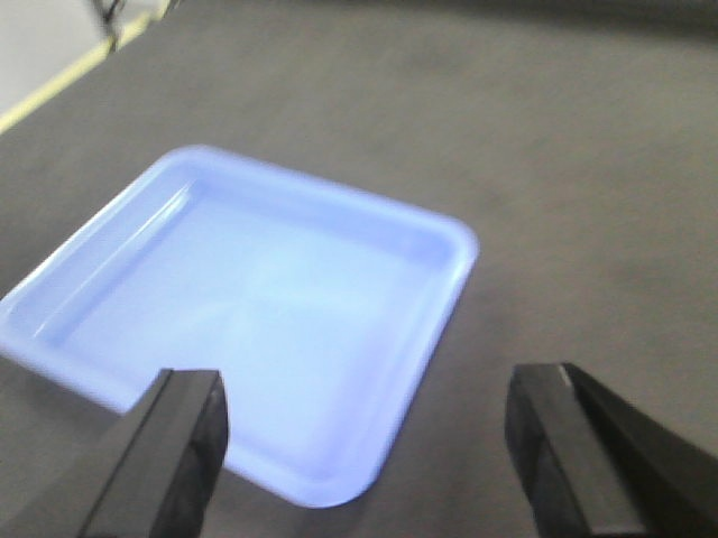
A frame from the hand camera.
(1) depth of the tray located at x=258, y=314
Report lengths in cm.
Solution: ~46 centimetres.
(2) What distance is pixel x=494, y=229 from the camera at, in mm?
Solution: ~501 millimetres.
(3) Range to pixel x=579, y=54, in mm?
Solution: ~690 millimetres.
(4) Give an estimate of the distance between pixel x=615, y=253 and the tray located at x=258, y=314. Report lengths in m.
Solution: ~0.31 metres.
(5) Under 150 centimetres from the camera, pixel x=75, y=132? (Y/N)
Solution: Y.
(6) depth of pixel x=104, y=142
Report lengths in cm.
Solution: ~68 centimetres.
